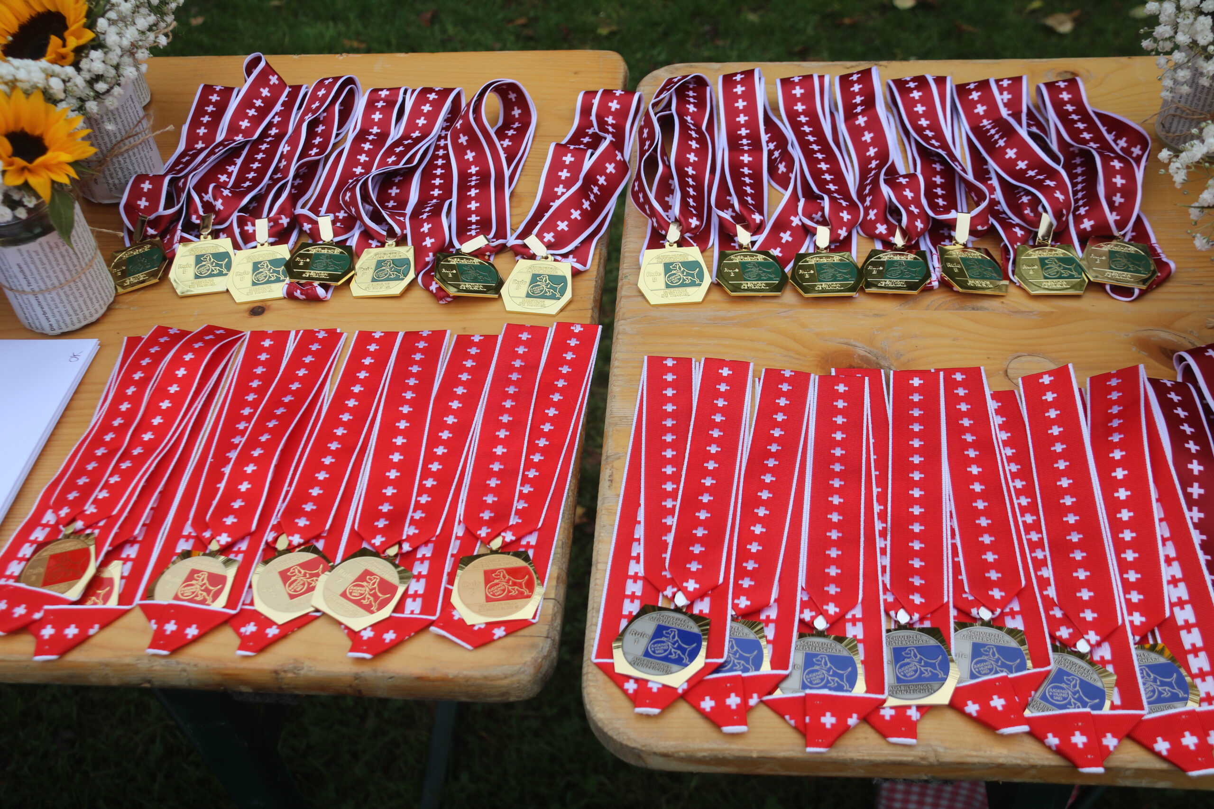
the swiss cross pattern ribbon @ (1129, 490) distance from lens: 60.4 centimeters
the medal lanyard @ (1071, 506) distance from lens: 60.3 centimeters
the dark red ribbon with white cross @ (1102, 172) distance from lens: 74.8 centimeters
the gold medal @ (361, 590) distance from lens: 58.9 centimeters
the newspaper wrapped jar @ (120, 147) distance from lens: 79.3 centimeters
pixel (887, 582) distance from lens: 58.1 centimeters
